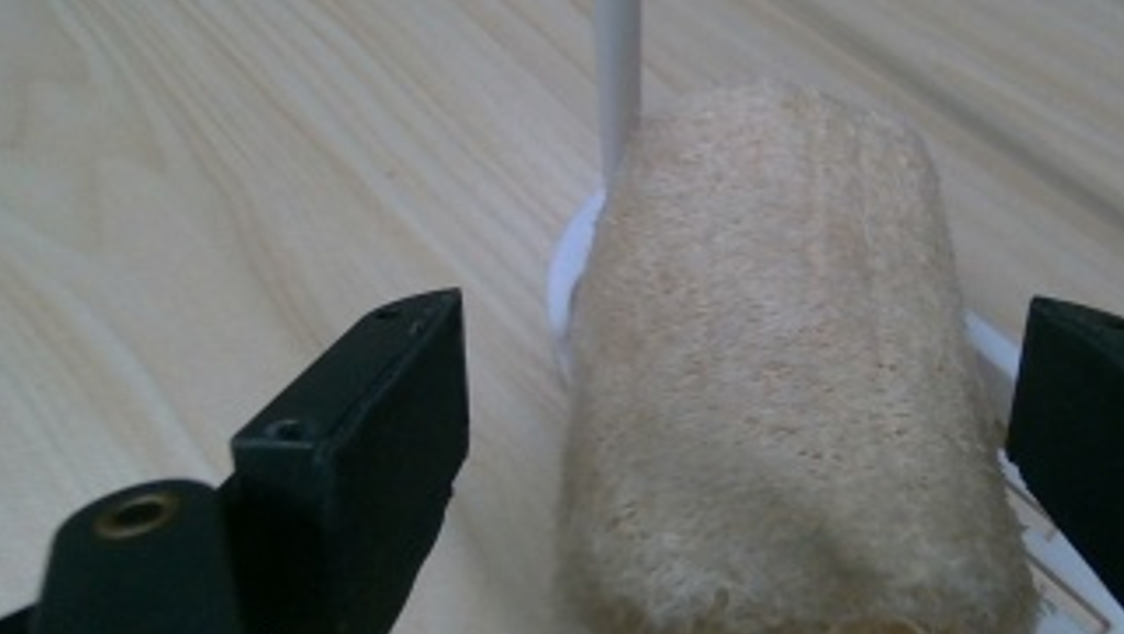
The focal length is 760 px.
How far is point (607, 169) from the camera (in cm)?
13.9
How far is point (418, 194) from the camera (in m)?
0.181
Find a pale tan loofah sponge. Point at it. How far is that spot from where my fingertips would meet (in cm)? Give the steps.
Where the fingertips would meet: at (724, 324), depth ≈ 11.2 cm
Pale tan loofah sponge: at (793, 541), depth ≈ 8.2 cm
Forward = object depth - fingertip depth = 8.2 - 11.2 = -3.0 cm
Right of the fingertips ≈ 0.5 cm
Down from the fingertips ≈ 2.2 cm
Straight-line distance = √(forward² + right² + down²) = √((-3.0)² + 0.5² + 2.2²) = 3.8 cm
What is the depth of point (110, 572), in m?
0.053
